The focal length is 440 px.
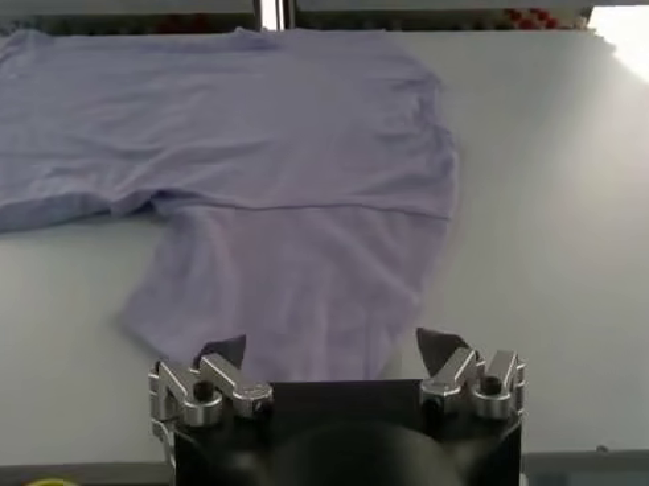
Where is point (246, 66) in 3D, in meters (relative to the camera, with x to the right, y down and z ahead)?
(-0.094, -0.211, 0.526)

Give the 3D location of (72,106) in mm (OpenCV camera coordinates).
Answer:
(-265, -143, 457)

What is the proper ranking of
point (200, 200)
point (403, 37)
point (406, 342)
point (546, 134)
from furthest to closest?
point (403, 37)
point (546, 134)
point (200, 200)
point (406, 342)

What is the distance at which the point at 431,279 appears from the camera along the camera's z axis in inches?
11.09

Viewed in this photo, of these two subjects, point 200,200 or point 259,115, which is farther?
point 259,115

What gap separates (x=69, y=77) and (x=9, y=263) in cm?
31.2

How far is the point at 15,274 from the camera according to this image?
287mm

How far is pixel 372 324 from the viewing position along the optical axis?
0.256 meters

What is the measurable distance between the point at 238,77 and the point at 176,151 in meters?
0.164

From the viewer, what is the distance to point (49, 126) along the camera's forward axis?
1.400 feet

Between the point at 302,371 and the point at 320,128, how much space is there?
10.07 inches

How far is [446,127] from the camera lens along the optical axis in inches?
16.40

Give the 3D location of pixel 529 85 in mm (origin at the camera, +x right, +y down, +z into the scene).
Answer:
(228, -175, 487)

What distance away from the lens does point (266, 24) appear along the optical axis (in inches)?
38.58

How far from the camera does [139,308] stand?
0.265 m

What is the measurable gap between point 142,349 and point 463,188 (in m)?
0.260

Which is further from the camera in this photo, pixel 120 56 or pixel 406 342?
pixel 120 56

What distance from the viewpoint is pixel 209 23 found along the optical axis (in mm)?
1245

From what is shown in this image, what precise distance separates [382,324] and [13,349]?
0.692 ft

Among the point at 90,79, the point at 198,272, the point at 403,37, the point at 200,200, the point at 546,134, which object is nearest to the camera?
the point at 198,272

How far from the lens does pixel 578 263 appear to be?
11.41 inches

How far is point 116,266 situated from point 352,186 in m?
0.182
